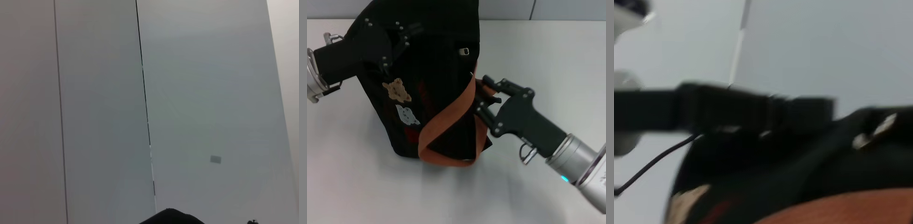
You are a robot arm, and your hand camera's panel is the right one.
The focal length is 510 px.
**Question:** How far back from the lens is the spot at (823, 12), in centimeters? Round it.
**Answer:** 74 centimeters

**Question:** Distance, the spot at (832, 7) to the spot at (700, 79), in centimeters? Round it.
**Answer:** 25 centimeters

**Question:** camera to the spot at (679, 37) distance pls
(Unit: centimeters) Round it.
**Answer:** 80 centimeters

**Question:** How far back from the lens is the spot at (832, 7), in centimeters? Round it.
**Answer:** 73 centimeters

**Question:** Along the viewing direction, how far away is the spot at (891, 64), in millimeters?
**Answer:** 649 millimeters

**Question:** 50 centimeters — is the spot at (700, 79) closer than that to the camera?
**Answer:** No

